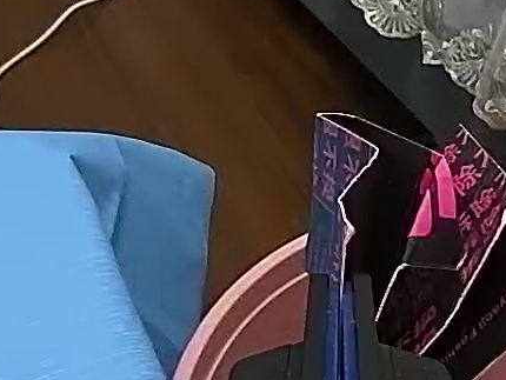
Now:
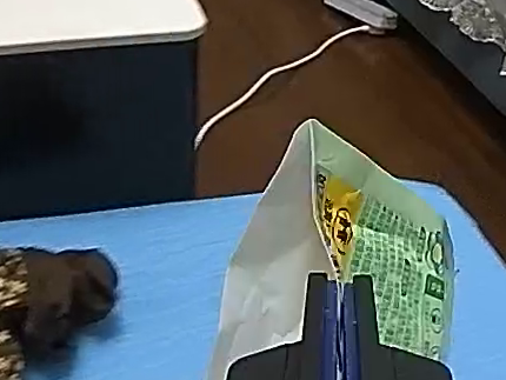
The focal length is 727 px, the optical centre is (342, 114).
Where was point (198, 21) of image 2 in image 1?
out of view
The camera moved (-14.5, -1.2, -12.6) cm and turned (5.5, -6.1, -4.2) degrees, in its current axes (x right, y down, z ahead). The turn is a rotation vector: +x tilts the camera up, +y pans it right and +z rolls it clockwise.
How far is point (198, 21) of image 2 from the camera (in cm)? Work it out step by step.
In image 1: out of view, so can't triangulate
Depth by eye ≈ 33.9 cm
